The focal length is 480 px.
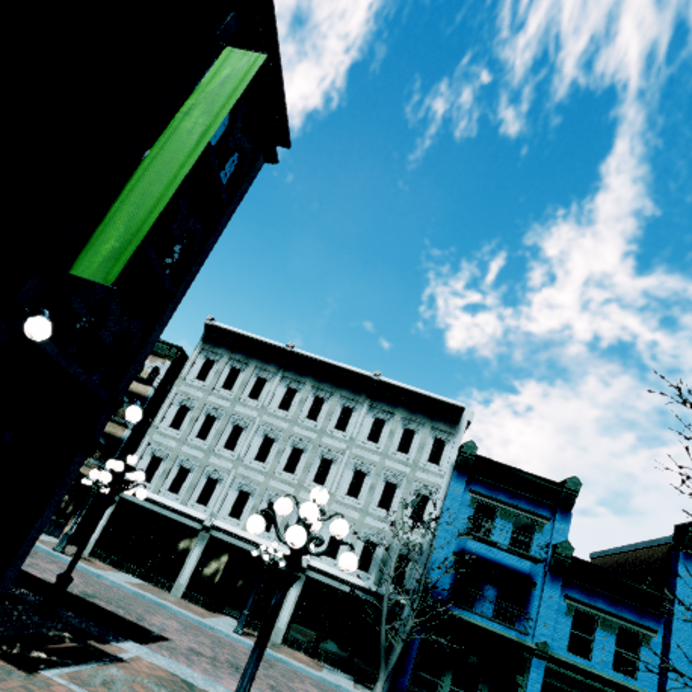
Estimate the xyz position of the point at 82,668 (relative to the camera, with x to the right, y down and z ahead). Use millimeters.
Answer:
(-4383, 5382, 7364)

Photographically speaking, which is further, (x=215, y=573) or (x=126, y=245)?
(x=215, y=573)

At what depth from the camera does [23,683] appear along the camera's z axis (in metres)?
6.00

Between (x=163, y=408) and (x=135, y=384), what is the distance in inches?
127

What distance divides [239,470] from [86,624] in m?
13.6

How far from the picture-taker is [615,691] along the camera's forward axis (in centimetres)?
1868

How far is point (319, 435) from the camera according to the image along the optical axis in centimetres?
2448

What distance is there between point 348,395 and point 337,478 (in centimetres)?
450

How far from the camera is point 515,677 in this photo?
19.0 m

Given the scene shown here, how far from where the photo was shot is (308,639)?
20.0 meters

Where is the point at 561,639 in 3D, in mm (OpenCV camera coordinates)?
(9069, 12531, 19784)

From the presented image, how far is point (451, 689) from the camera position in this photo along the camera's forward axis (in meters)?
18.9

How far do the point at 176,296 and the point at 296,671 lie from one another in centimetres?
1412

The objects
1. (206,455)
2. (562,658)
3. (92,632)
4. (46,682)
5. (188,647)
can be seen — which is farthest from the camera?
(206,455)

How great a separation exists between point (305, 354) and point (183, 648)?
16004 mm

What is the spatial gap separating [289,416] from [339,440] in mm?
2988

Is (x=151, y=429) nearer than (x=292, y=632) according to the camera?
No

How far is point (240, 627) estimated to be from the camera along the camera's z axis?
17.6 m

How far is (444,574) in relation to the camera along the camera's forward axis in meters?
21.0

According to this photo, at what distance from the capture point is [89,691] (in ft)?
21.9

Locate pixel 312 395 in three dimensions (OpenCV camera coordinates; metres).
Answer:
(-1.89, 2.81, 25.82)

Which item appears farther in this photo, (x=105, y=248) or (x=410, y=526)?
(x=410, y=526)

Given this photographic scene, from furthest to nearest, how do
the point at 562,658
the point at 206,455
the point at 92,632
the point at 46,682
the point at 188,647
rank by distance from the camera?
the point at 206,455
the point at 562,658
the point at 188,647
the point at 92,632
the point at 46,682
